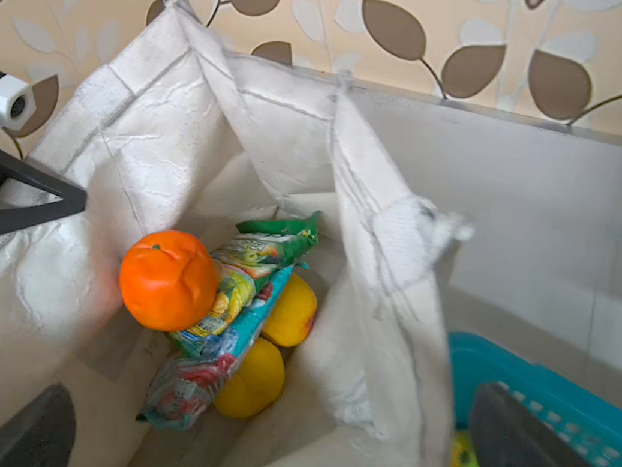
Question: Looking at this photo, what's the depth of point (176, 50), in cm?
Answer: 27.1

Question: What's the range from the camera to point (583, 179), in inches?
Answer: 19.7

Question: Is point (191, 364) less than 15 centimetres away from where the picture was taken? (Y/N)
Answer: N

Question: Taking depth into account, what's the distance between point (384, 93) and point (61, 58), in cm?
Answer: 52.2

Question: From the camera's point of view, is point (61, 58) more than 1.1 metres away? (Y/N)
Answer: N

